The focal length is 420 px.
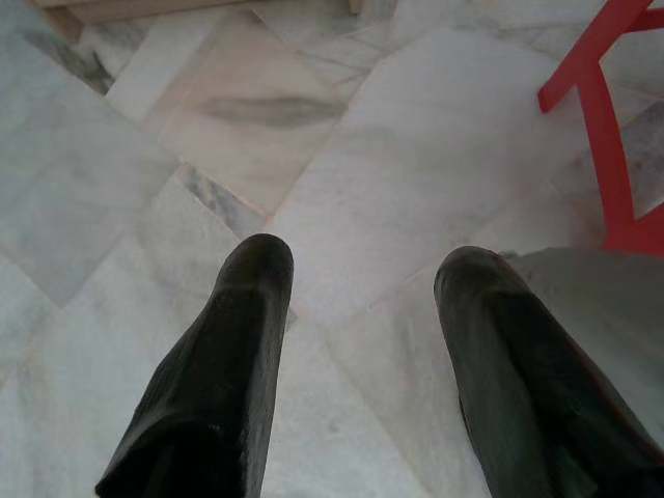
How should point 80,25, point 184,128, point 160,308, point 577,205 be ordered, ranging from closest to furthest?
point 577,205, point 160,308, point 184,128, point 80,25

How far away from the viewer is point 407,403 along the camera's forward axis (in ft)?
1.838

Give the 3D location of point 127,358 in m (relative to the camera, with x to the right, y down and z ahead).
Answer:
(-0.321, 0.165, 0.651)

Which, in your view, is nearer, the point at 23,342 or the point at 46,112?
the point at 23,342

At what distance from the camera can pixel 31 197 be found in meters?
0.783

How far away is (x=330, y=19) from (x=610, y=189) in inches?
21.15

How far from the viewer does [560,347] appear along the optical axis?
0.063 metres

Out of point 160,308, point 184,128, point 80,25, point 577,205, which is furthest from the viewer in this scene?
point 80,25

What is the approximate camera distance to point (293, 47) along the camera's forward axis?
2.439 feet

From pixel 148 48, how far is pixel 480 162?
2.170ft

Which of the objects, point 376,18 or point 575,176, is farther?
point 376,18

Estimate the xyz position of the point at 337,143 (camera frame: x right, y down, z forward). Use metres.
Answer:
(0.003, -0.171, 0.674)

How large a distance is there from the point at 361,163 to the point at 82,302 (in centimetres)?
50.5

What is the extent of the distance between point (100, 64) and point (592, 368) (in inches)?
39.07

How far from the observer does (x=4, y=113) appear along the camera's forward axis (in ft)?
2.769

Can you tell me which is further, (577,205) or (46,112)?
(46,112)

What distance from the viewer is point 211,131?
0.727 metres

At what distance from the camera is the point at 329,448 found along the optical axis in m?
0.563

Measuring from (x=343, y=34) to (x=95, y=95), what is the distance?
49.0cm

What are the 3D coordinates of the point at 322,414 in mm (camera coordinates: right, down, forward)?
(-19, 221, 575)

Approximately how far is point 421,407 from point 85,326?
0.535 metres

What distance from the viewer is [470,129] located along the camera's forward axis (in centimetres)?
63.9

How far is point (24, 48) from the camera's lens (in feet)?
2.849
